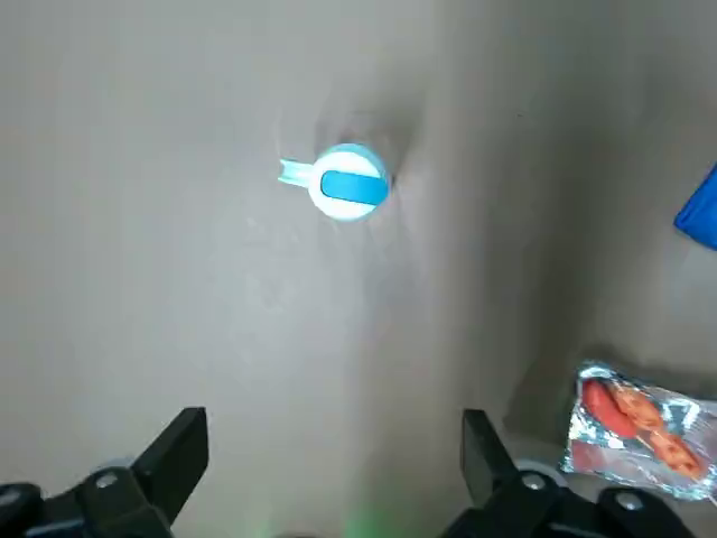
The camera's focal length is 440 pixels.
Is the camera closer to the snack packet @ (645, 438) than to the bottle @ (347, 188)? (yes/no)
no
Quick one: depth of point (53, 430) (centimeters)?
That's 65.0 cm.
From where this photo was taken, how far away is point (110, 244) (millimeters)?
It's 571 mm away.
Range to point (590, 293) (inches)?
22.2 in from the camera.
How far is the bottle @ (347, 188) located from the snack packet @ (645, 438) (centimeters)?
Somewhere around 55.3 cm.
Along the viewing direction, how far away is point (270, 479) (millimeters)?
Estimated at 656 mm.
